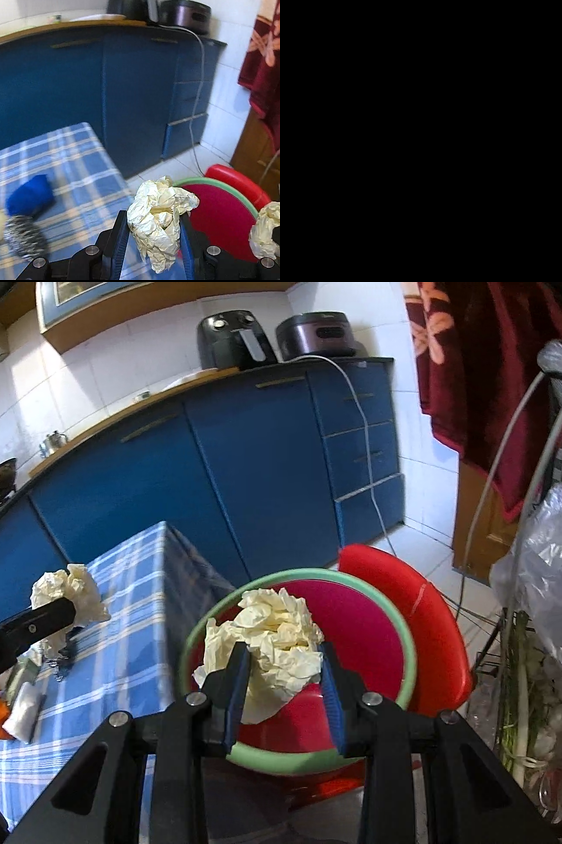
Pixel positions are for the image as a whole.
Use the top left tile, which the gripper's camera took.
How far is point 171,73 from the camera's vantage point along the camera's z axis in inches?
32.07

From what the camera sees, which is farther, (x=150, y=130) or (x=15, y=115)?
(x=150, y=130)

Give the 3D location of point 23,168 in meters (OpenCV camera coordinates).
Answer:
(-0.217, 0.043, 0.281)

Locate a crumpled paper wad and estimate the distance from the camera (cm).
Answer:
(161,221), 9.8 cm

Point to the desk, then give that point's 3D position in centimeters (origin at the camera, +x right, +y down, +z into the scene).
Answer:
(77,159), at (-11.0, 3.2, 30.4)

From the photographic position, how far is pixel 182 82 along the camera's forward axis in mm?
897

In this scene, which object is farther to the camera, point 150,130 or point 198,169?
point 198,169

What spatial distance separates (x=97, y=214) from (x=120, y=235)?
5.60 inches

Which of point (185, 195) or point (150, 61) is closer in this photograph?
point (185, 195)

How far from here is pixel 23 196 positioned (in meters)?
0.193

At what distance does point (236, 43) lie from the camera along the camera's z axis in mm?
863

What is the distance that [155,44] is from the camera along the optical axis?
677 mm

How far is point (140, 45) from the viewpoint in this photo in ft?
2.088

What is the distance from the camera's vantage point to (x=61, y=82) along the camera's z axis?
527mm

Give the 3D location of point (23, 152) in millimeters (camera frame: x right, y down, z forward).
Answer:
(-242, 15, 319)

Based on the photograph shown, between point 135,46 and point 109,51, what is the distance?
112 millimetres

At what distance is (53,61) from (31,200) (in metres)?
0.442

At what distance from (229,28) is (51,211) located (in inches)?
47.56

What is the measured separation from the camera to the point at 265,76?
1.815 ft
